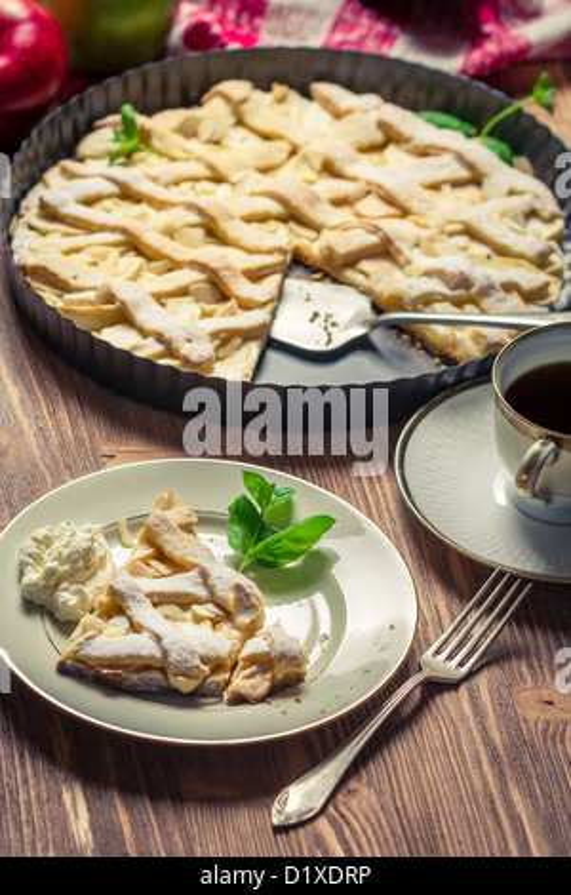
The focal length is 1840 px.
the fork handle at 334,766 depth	73 centimetres
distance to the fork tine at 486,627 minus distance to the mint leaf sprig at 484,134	-26 centimetres
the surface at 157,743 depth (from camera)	73 centimetres
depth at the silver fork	77 centimetres
